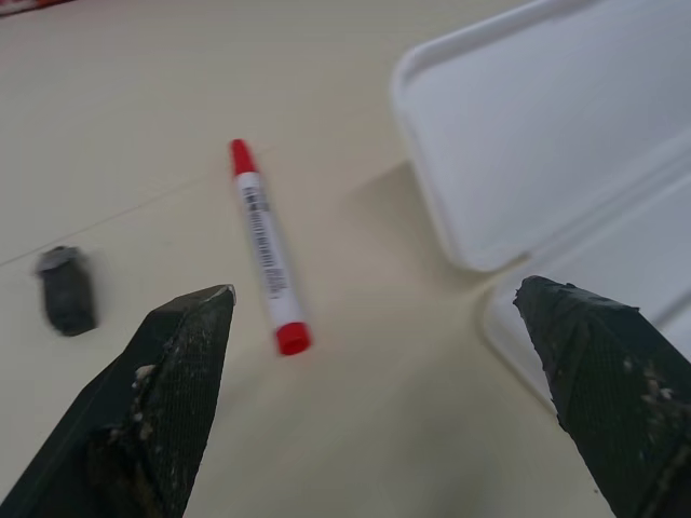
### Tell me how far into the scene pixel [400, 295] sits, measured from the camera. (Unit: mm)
approximately 177 millimeters

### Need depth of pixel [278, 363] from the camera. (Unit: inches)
approximately 6.4 inches

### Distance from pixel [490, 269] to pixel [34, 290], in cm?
approximately 19.8 centimeters

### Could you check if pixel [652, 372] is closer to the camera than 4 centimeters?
no

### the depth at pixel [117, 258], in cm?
approximately 19.6 centimeters

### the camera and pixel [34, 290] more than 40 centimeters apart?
no

